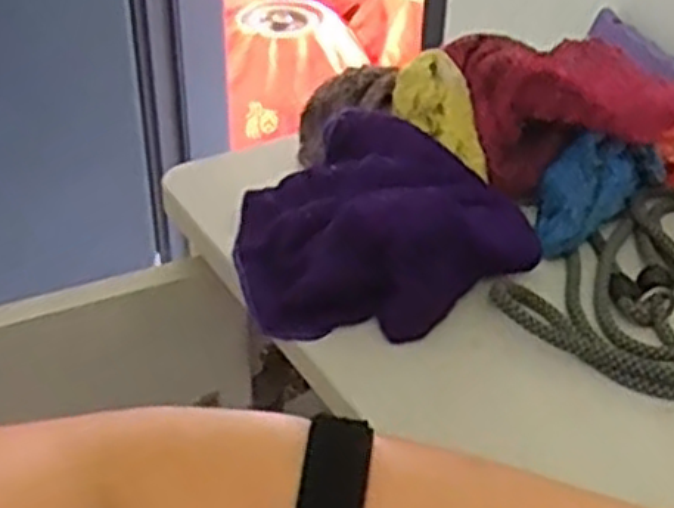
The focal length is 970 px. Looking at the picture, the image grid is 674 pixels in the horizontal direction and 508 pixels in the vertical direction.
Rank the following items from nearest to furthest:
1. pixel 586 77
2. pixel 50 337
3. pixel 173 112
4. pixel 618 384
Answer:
pixel 618 384, pixel 586 77, pixel 50 337, pixel 173 112

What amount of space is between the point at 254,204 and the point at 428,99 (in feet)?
0.359

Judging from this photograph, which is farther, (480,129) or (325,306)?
(480,129)

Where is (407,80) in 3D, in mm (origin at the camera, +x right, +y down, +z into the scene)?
(39, -95, 531)

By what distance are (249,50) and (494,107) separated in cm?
169.9

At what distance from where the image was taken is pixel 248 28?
7.309 feet

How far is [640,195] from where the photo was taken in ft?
1.756

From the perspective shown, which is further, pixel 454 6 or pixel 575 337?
pixel 454 6

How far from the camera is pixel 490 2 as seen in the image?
819 mm

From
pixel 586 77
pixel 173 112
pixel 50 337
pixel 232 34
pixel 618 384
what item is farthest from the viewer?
pixel 232 34

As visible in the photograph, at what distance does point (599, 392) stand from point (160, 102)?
5.067 feet

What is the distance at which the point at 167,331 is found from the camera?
0.579 metres

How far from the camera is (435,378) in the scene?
1.474 feet

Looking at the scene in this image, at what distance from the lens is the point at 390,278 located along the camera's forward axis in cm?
45.0

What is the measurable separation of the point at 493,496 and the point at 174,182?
0.327 metres

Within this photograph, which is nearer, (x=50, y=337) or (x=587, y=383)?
(x=587, y=383)

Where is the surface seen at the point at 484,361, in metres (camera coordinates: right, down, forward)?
(0.069, 0.050, 0.452)

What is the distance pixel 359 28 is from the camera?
8.227ft

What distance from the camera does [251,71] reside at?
2218mm

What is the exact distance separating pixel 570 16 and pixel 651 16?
67 mm

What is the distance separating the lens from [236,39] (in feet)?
6.933

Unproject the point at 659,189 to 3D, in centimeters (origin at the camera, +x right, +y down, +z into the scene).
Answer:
(18.3, -3.6, 54.3)

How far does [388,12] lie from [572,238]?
1.993 meters
